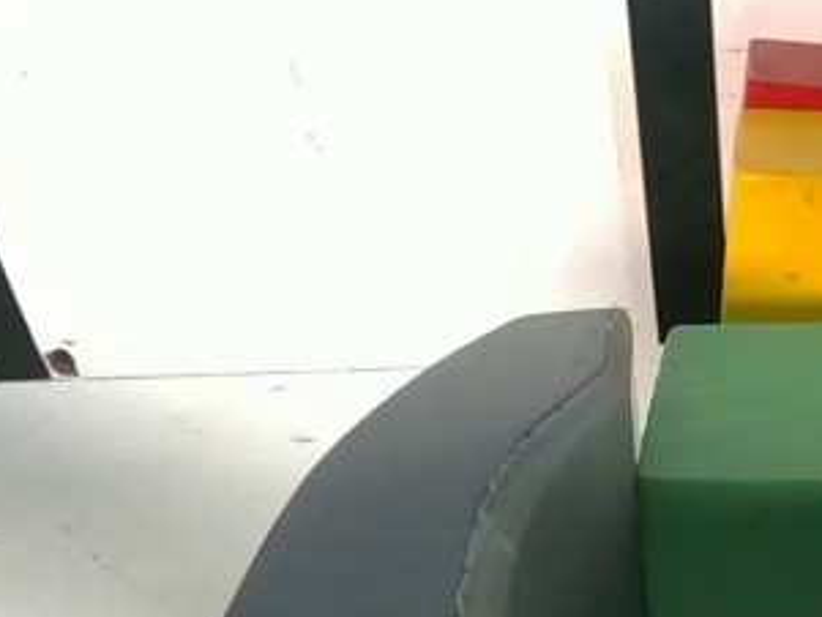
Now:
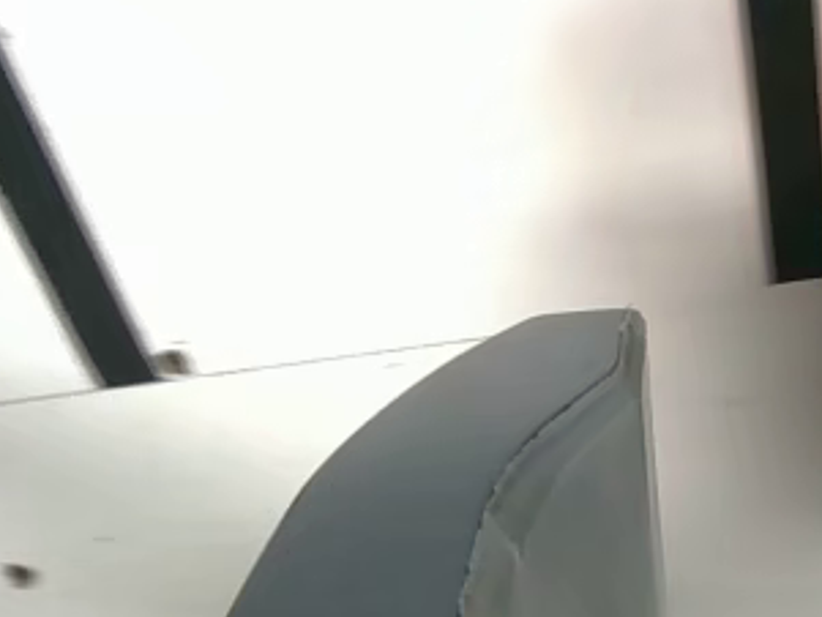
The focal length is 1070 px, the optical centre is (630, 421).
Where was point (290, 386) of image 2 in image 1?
[175, 398]
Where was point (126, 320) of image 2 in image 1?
[12, 315]
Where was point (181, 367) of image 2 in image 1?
[69, 366]
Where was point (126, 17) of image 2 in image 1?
[22, 14]
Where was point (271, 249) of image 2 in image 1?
[159, 259]
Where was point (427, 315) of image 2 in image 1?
[312, 340]
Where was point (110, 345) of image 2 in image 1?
out of view
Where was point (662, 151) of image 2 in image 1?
[551, 196]
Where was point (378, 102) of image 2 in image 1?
[267, 121]
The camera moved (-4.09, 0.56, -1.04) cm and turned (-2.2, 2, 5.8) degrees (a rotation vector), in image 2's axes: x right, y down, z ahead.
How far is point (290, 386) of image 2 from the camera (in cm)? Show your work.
In image 1: (175, 398)
Lens distortion: small
Corrected for the turn = (175, 398) rotated by (2.2, -2, -5.8) degrees = (128, 405)
Disparity in x = 128 - 290 = -162 px
Pixels from centre = 128 - 630 = -502 px
Depth = (focal length · move right - pixels from centre · move ahead) / disparity = (1070 · (-4.09) - (-502) · (-1.04)) / (-162) = (-4376.3 - 522.08) / (-162) = -4898.38 / (-162) = 30.2 cm
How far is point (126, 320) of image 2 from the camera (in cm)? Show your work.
In image 1: (12, 315)
Lens distortion: small
Corrected for the turn = (12, 315) rotated by (2.2, -2, -5.8) degrees = (-51, 337)
Disparity in x = -51 - 126 = -177 px
Pixels from centre = -51 - 630 = -681 px
Depth = (focal length · move right - pixels from centre · move ahead) / disparity = (1070 · (-4.09) - (-681) · (-1.04)) / (-177) = (-4376.3 - 708.24) / (-177) = -5084.54 / (-177) = 28.7 cm
